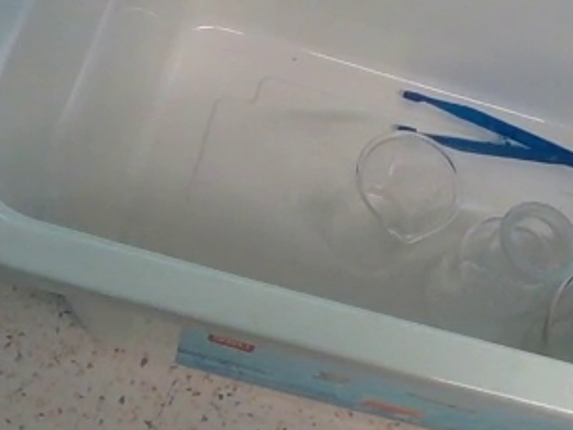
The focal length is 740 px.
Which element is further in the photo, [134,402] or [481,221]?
[481,221]

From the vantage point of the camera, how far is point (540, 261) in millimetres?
384

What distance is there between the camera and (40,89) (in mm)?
214

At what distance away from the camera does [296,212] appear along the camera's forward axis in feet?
1.21

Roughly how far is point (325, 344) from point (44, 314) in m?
0.20

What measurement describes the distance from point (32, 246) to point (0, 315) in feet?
0.58

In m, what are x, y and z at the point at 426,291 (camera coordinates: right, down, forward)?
(0.069, 0.038, 0.366)

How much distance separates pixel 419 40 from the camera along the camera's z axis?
38.6cm

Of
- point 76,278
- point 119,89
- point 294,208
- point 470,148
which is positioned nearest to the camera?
point 76,278

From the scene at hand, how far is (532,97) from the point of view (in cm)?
41.0

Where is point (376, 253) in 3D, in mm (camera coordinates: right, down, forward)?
(45, 19, 369)

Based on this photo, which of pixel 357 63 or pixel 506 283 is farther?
pixel 357 63

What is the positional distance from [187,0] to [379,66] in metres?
0.11

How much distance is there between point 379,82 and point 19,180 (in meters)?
0.25

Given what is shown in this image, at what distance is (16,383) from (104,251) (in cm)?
17.6

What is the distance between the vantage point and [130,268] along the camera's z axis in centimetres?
16.8

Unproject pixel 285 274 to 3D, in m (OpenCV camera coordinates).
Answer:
(-0.001, 0.028, 0.356)

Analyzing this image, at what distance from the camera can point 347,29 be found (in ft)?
1.28

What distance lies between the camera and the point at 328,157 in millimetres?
385

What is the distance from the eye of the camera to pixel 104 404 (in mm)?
318

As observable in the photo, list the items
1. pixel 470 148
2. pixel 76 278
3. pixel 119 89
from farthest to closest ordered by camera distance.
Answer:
pixel 470 148, pixel 119 89, pixel 76 278

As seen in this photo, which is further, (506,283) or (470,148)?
(470,148)

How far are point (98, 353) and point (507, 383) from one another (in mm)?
204
